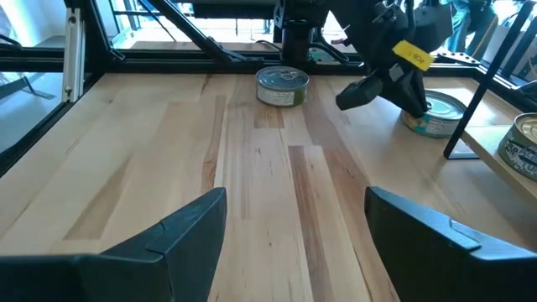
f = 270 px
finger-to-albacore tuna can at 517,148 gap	27.8 cm.
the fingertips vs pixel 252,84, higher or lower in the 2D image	Lower.
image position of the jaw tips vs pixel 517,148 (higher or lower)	Lower.
